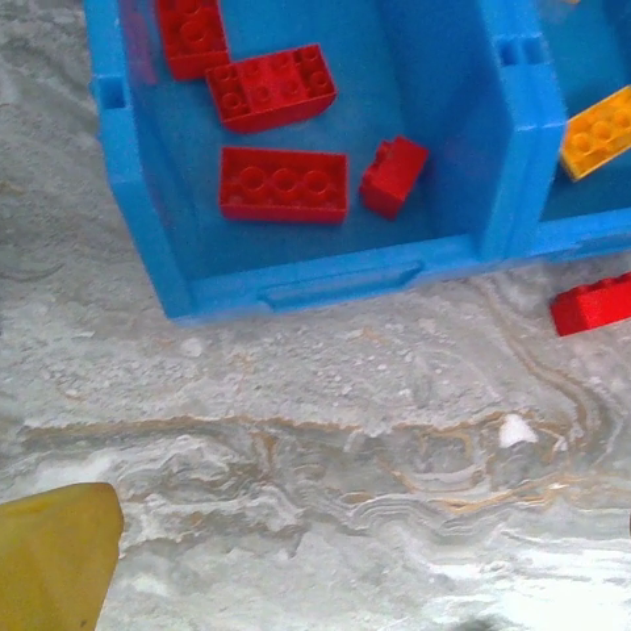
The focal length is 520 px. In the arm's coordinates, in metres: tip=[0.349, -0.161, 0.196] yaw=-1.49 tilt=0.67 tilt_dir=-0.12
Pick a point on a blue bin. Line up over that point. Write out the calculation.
Blue bin: at (321, 279)
Where the gripper would land: (320, 456)
Gap right in the picture ≈ -0.004 m
Gap up in the picture ≈ 0.078 m
Picture right, in the arm's axes = (cos(yaw), sin(yaw)) = (cos(-1.49), sin(-1.49)) = (0.081, -0.997)
Picture up, in the arm's axes = (-sin(yaw), cos(yaw)) = (0.997, 0.081)
Move = gap right · picture right + gap up · picture up = -0.004 · (0.081, -0.997) + 0.078 · (0.997, 0.081) = (0.077, 0.010) m
New position = tip + move = (0.349, -0.161) + (0.077, 0.010) = (0.426, -0.151) m
Distance to move = √(0.077² + 0.010²) = 0.078 m
Lined up before moving (within 0.02 m)? 0.078 ≥ 0.02, so no
